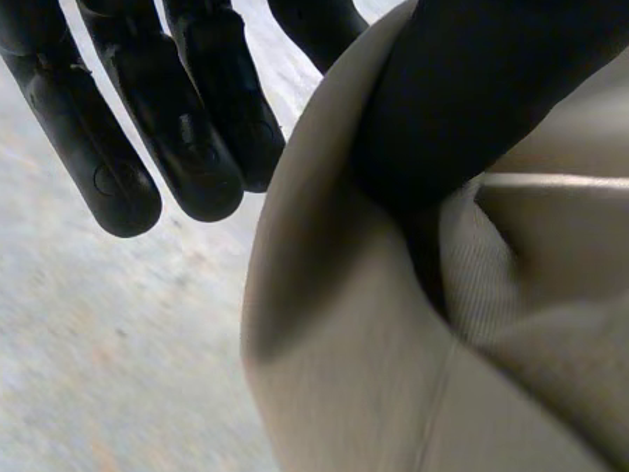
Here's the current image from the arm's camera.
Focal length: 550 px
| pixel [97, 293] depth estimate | 72.6 cm |
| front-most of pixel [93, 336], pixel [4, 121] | Pixel [93, 336] |
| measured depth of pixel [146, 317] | 71.7 cm |
